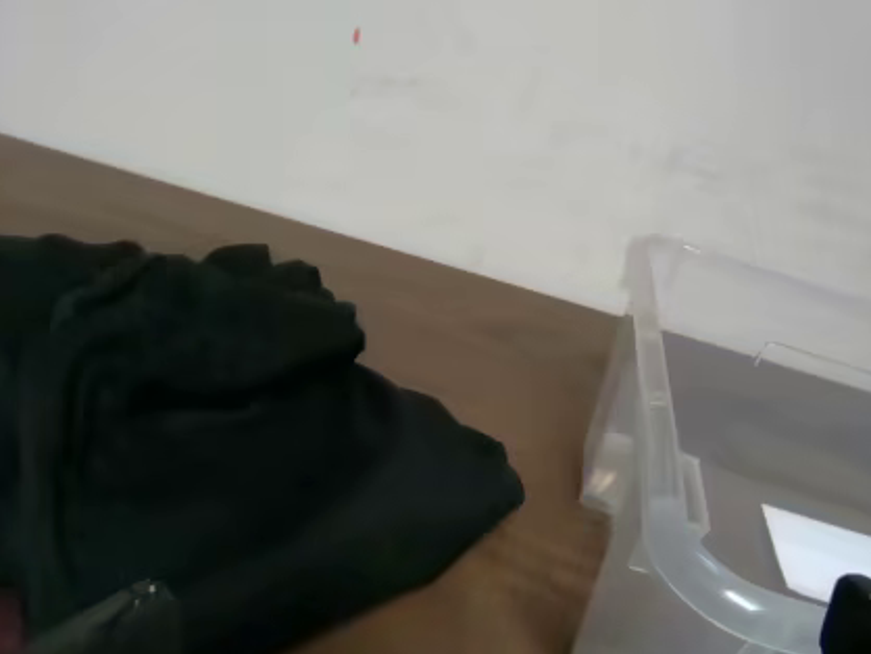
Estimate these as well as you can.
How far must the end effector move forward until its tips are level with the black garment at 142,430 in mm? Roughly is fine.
157 mm
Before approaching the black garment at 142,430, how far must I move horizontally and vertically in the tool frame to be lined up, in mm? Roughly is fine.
135 mm to the left, 63 mm down
